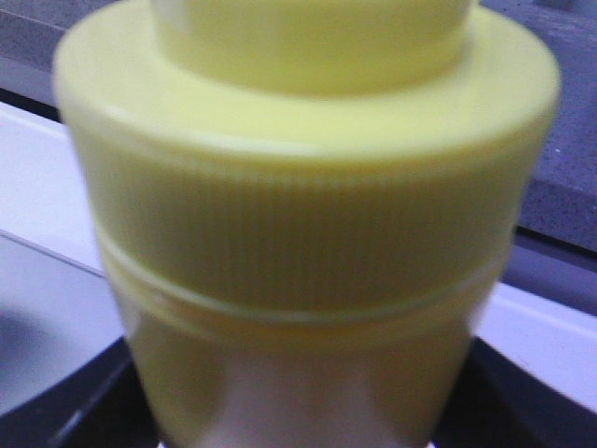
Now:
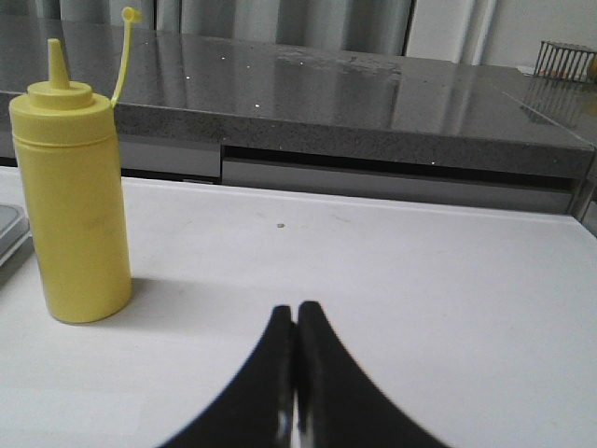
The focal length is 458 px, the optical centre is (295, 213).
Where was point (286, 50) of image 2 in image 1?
[555, 20]
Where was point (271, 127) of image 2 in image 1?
[588, 209]
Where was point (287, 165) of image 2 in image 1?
[578, 264]
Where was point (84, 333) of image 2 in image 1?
out of view
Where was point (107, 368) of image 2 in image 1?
out of view
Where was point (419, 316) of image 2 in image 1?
out of view
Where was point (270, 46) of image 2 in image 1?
[529, 8]
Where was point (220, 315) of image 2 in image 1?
out of view
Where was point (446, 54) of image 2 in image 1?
out of view
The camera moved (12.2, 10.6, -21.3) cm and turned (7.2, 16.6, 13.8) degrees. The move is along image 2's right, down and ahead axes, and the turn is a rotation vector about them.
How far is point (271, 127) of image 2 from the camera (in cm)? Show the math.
Match in image 1: (588, 209)
Lens distortion: small
Without the rotation = (588, 209) rotated by (-7.2, -16.6, -13.8) degrees = (426, 217)
Parallax in x = 426 - 271 = 155 px
Pixels from centre = 426 - 295 = 131 px
Depth = (focal length * move right - pixels from centre * move ahead) / parallax = (458 * 12.2 - 131 * (-21.3)) / 155 = (5587.6 - (-2790.3)) / 155 = 8377.9 / 155 = 54.1 cm
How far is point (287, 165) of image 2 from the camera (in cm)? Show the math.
Match in image 1: (578, 264)
Lens distortion: small
Without the rotation = (578, 264) rotated by (-7.2, -16.6, -13.8) degrees = (432, 266)
Parallax in x = 432 - 287 = 145 px
Pixels from centre = 432 - 295 = 137 px
Depth = (focal length * move right - pixels from centre * move ahead) / parallax = (458 * 12.2 - 137 * (-21.3)) / 145 = (5587.6 - (-2918.1)) / 145 = 8505.7 / 145 = 58.7 cm
